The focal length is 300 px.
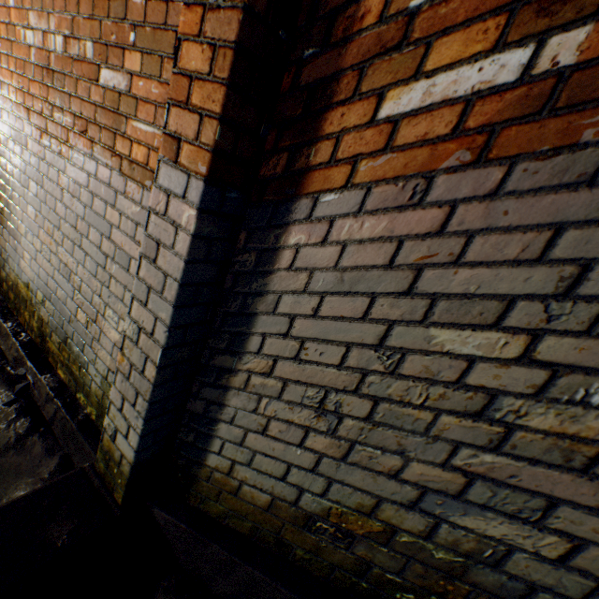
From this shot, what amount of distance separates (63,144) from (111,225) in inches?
28.9

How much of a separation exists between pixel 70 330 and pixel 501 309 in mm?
2461

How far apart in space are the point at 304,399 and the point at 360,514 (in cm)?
42

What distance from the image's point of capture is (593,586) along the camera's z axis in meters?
0.71

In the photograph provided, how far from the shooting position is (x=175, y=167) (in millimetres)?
1017

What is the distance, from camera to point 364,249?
0.93 meters

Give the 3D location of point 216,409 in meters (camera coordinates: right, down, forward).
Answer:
(-0.37, 0.49, 1.35)

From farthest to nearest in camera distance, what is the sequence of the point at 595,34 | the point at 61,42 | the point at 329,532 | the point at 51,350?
the point at 51,350, the point at 61,42, the point at 329,532, the point at 595,34

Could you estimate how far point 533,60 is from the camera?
67cm

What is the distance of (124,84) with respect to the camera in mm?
1454

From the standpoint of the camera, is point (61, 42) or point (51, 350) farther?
point (51, 350)

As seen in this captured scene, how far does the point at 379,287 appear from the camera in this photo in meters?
0.91

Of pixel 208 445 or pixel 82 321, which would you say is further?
pixel 82 321

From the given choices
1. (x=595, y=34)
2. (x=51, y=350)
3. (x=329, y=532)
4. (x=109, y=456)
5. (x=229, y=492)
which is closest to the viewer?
(x=595, y=34)

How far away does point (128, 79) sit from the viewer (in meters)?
1.43

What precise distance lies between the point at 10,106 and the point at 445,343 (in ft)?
10.9

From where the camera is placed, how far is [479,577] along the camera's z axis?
2.76 feet

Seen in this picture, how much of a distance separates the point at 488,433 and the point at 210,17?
4.56 ft

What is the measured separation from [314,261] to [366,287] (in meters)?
0.20

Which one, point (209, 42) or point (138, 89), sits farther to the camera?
point (138, 89)

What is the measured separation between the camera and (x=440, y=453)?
0.87 m

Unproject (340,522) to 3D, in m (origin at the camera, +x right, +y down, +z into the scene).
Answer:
(0.14, 0.79, 1.06)

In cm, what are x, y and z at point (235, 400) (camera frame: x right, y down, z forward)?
(-27, 43, 128)
